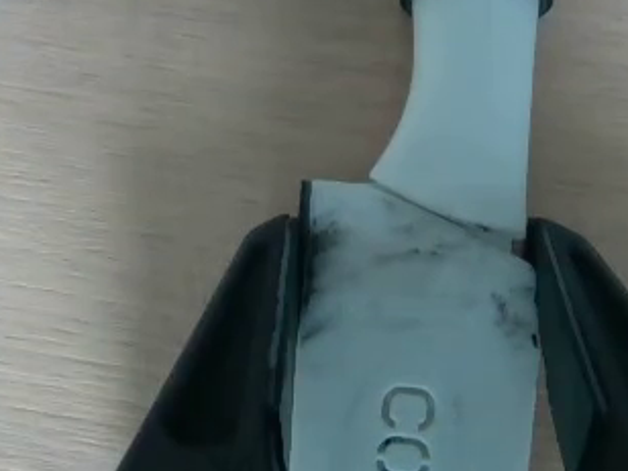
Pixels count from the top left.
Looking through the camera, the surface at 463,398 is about 4.7 in away.
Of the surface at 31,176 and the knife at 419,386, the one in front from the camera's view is the knife at 419,386.
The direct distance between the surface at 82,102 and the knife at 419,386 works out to 3.7 in.
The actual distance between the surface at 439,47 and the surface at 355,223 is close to 1.5 in.
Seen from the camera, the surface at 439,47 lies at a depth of 5.2 in.
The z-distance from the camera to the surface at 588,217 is 5.4 in.
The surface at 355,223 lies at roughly 5.0 in from the camera.
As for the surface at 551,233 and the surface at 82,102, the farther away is the surface at 82,102.
